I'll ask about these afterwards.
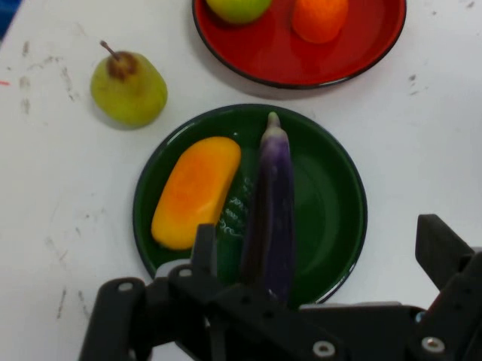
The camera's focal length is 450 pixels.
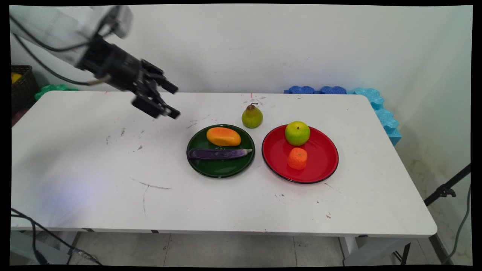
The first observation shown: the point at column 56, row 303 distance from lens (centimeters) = 43
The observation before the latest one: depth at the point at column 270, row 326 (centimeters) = 10
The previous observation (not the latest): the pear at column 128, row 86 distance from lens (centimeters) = 44
